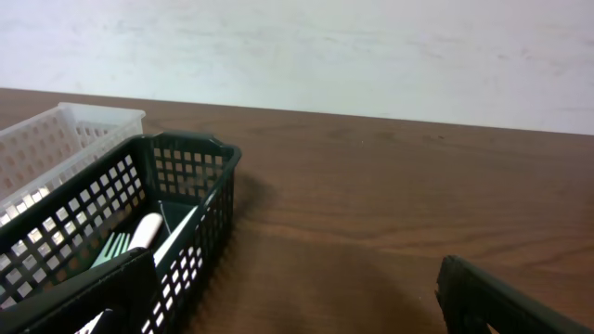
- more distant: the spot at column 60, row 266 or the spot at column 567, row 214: spot at column 567, row 214
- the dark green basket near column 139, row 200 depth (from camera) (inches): 13.5
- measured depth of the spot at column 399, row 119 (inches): 23.5
